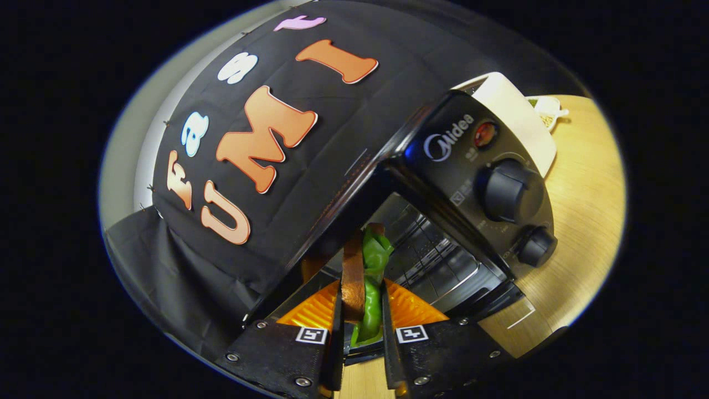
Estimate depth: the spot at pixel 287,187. Relative to the camera, the spot at pixel 287,187 sits at a depth of 556 mm.
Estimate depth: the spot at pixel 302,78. Relative to the camera, the spot at pixel 302,78 sits at a depth of 417 mm.
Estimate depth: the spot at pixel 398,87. Relative to the camera, the spot at pixel 398,87 sits at a depth of 432 mm.
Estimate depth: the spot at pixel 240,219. Relative to the camera, the spot at pixel 240,219 sits at a depth of 605 mm.
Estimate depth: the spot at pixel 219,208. Relative to the camera, the spot at pixel 219,208 sits at a depth of 588 mm.
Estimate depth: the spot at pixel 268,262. Relative to the camera, the spot at pixel 268,262 sits at a depth of 680 mm.
